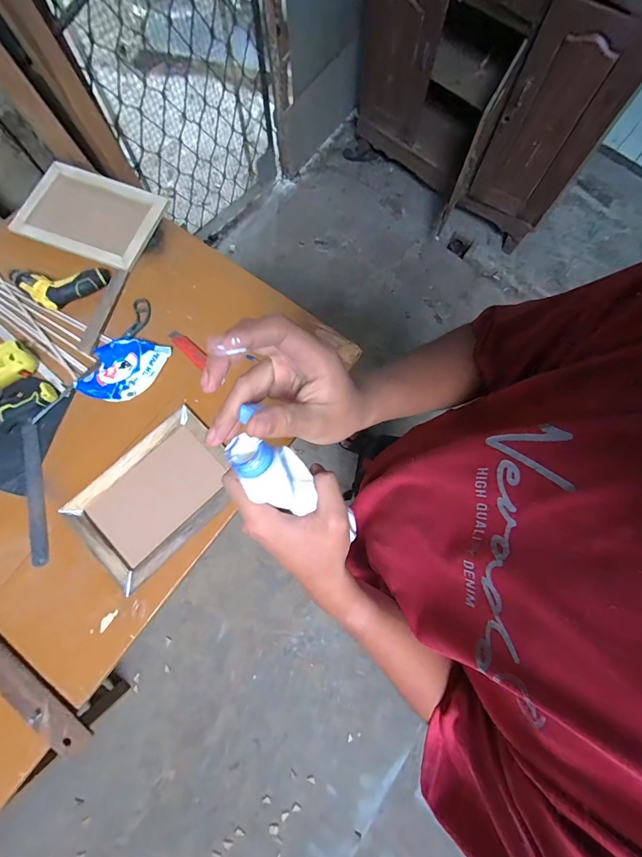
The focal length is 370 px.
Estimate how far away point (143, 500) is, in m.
0.68
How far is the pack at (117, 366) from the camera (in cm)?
74.6
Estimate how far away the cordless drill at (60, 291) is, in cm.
77.7
